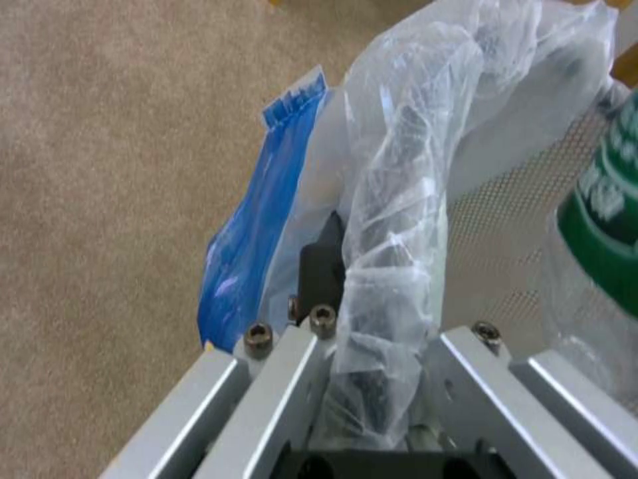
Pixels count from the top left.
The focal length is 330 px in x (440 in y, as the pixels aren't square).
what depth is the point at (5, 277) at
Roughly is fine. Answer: Approximately 34 cm.
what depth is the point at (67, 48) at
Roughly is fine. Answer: Approximately 45 cm.
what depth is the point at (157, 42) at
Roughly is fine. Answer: Approximately 51 cm.
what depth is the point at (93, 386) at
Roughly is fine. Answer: Approximately 34 cm.
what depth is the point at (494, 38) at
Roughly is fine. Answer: Approximately 11 cm.
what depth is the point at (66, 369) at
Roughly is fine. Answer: Approximately 34 cm.
